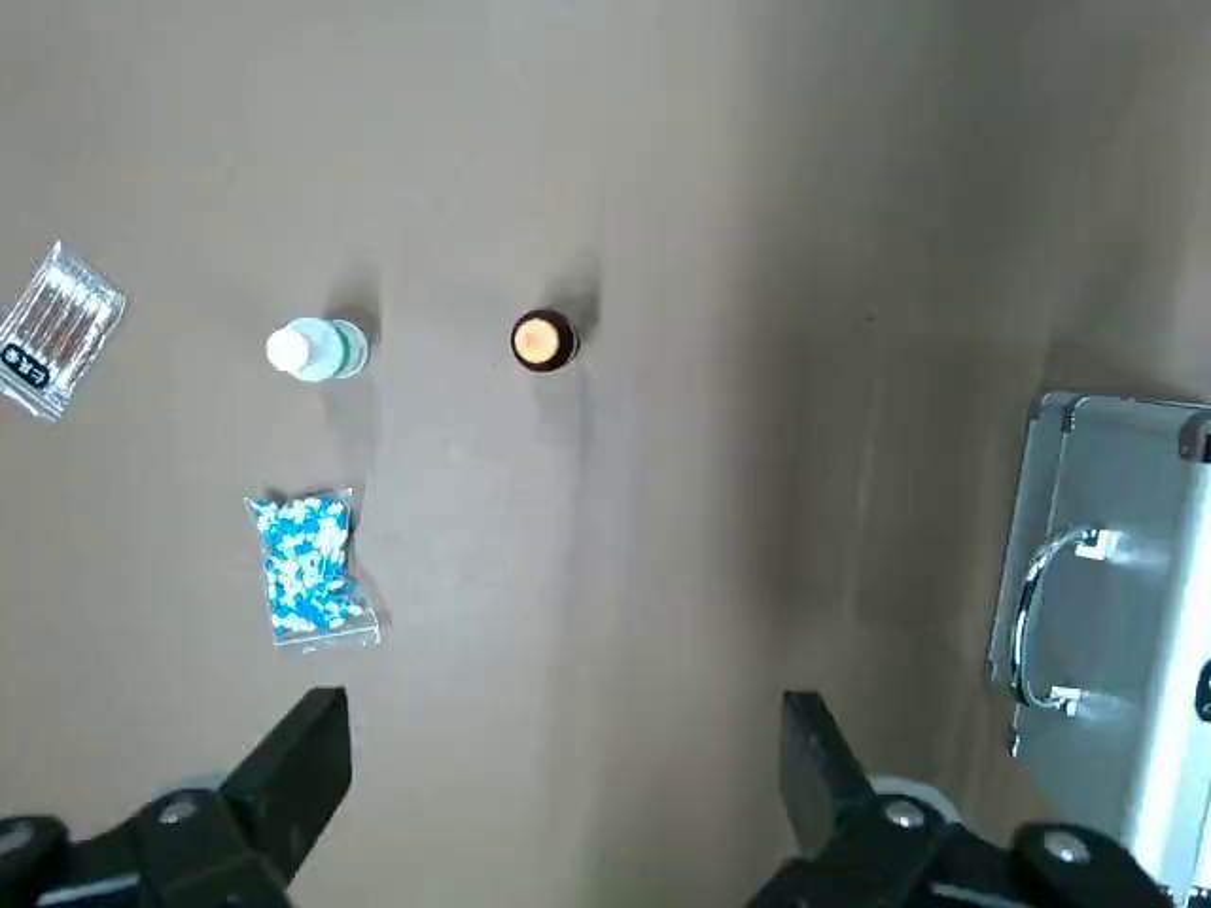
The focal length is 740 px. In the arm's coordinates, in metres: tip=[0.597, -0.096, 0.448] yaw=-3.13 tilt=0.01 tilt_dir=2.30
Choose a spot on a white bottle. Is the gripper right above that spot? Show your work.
White bottle: at (313, 349)
Going straight down, the gripper lands at: (605, 454)
Gap right in the picture ≈ -0.200 m
Gap up in the picture ≈ 0.084 m
Picture right, in the arm's axes = (cos(yaw), sin(yaw)) = (cos(-3.13), sin(-3.13)) = (-1.000, -0.012)
Picture up, in the arm's axes = (-sin(yaw), cos(yaw)) = (0.012, -1.000)
Move = gap right × picture right + gap up × picture up = -0.200 × (-1.000, -0.012) + 0.084 × (0.012, -1.000) = (0.201, -0.082) m
Target = tip + move = (0.597, -0.096) + (0.201, -0.082) = (0.798, -0.178) m
Distance to move = √(0.201² + (-0.082)²) = 0.217 m
Lined up (within 0.02 m)? 0.217 ≥ 0.02, so no
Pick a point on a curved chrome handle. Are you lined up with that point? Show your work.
Curved chrome handle: at (1062, 698)
Going straight down, the gripper lands at: (605, 454)
Gap right in the picture ≈ 0.269 m
Gap up in the picture ≈ -0.121 m
Picture right, in the arm's axes = (cos(yaw), sin(yaw)) = (cos(-3.13), sin(-3.13)) = (-1.000, -0.012)
Picture up, in the arm's axes = (-sin(yaw), cos(yaw)) = (0.012, -1.000)
Move = gap right × picture right + gap up × picture up = 0.269 × (-1.000, -0.012) + (-0.121) × (0.012, -1.000) = (-0.270, 0.118) m
Target = tip + move = (0.597, -0.096) + (-0.270, 0.118) = (0.327, 0.022) m
Distance to move = √((-0.270)² + 0.118²) = 0.295 m
Lined up (within 0.02 m)? 0.295 ≥ 0.02, so no
